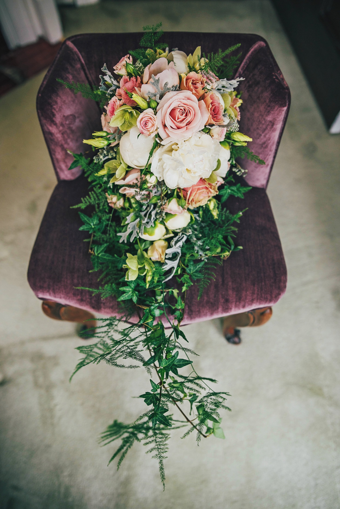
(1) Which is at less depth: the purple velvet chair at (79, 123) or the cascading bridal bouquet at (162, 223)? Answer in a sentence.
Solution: The cascading bridal bouquet is nearer.
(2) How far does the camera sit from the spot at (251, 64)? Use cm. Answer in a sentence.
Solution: It's about 71.4 cm away.
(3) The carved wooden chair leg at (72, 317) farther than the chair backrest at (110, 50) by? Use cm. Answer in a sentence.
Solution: The carved wooden chair leg at (72, 317) is farther by 14.4 cm.
